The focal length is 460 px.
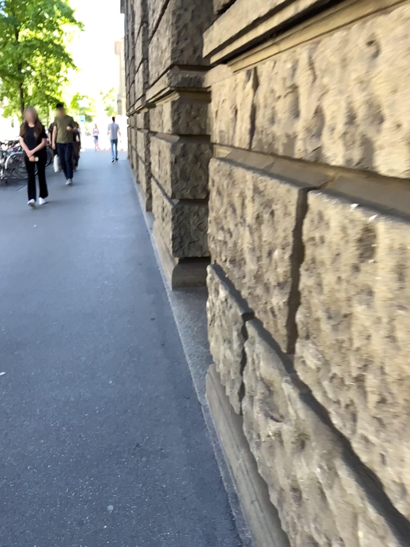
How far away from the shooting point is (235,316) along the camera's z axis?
178cm

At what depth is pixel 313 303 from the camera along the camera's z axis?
39.8 inches

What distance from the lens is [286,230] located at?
1.17 meters

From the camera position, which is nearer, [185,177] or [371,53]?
[371,53]

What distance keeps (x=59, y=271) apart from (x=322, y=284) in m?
3.97

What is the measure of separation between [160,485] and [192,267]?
7.65 ft

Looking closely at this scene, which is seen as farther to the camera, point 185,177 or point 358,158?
point 185,177

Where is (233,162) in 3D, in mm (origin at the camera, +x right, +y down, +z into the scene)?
(106, -430, 1797)

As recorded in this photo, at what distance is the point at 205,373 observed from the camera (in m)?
2.57

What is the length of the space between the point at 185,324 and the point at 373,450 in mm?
2592

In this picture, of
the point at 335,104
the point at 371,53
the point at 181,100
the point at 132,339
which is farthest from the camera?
the point at 181,100

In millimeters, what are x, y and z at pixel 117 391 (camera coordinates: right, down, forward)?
(-485, 653, 2510)

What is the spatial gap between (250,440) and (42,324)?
2178 millimetres

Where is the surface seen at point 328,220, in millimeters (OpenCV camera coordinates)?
(246, -103, 914)

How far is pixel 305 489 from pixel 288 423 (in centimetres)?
17

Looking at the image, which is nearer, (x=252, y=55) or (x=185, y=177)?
(x=252, y=55)

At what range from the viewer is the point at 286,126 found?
3.75 feet

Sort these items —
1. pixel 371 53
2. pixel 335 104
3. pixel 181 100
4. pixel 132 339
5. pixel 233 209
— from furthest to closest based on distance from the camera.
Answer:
pixel 181 100 > pixel 132 339 > pixel 233 209 > pixel 335 104 > pixel 371 53

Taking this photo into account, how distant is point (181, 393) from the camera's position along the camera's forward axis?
2.50 metres

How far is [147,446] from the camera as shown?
208 centimetres

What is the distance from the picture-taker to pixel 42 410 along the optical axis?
233cm

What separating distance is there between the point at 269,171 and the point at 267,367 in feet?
2.04

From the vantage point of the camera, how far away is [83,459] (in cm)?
199
